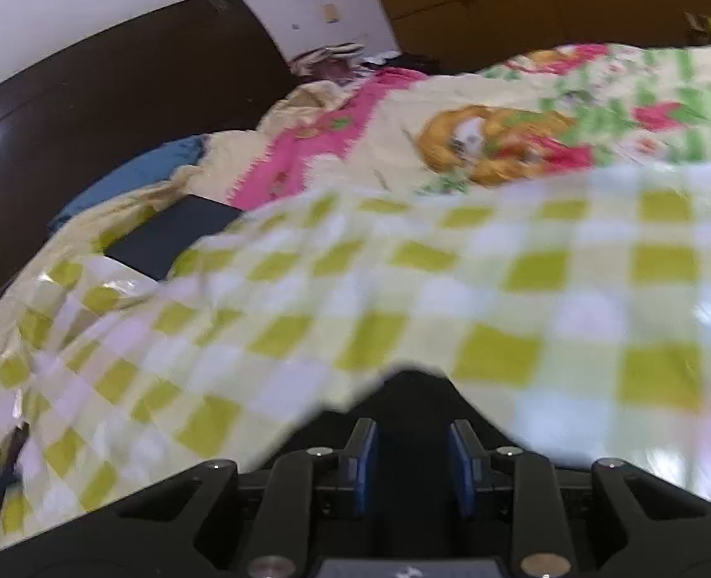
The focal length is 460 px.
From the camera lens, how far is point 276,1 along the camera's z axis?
156.2 cm

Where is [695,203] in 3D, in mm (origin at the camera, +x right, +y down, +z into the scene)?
(317, -88, 349)

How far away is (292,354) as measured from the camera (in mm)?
407

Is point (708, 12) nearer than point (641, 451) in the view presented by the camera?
No

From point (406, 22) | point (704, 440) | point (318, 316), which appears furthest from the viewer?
point (406, 22)

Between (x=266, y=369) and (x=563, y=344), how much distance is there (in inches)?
9.79

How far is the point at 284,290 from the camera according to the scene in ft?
1.661

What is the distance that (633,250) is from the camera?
32.9 cm

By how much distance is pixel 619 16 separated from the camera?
151.9cm

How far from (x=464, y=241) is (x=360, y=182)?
0.284m

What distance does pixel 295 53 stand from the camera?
1658mm

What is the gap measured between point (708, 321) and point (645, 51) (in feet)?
2.461

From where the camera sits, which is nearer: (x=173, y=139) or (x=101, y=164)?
(x=101, y=164)

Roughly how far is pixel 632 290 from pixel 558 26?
1971 mm

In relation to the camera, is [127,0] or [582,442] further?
[127,0]

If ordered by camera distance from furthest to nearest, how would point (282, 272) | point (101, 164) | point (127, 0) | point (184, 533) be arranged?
point (127, 0), point (101, 164), point (282, 272), point (184, 533)

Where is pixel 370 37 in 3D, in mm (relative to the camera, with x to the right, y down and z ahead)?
(46, -1220, 2022)

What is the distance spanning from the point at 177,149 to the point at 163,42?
1.561 ft

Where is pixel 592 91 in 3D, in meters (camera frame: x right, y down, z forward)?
(0.407, -0.358, 0.691)

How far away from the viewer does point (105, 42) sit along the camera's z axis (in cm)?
100.2

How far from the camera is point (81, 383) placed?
0.523m

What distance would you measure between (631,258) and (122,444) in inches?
19.55

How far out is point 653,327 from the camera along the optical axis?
10.22 inches
